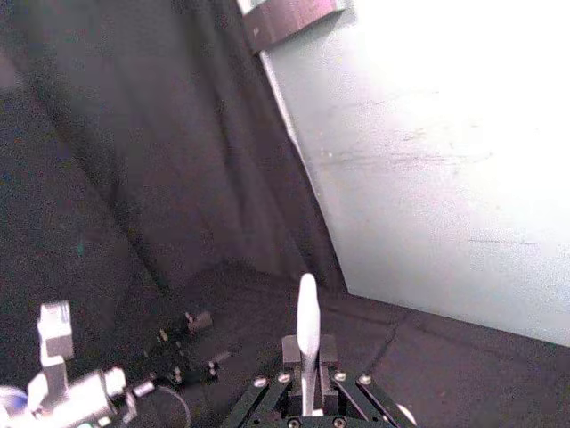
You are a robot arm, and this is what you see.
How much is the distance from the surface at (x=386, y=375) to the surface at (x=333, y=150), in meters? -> 0.582 meters
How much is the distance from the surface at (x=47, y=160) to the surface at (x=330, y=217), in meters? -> 0.712 meters
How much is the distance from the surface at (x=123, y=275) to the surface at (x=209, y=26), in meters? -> 0.643 meters
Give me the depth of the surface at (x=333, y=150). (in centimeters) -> 90.3 centimeters
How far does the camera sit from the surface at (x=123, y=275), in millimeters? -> 855 millimeters
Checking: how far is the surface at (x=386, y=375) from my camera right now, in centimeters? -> 46.3 centimeters
